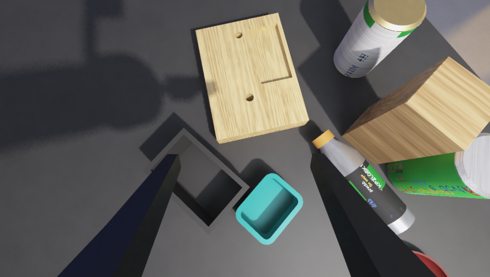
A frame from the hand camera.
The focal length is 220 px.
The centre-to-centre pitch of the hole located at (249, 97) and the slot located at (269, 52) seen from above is 8 cm.
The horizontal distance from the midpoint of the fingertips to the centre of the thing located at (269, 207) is 5 cm.
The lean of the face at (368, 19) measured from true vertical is 0 degrees.
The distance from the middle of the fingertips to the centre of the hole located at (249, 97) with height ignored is 11 cm.
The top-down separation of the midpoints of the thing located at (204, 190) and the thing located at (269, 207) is 10 cm.
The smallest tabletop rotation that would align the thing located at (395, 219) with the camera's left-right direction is 53 degrees.
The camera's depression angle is 78 degrees.
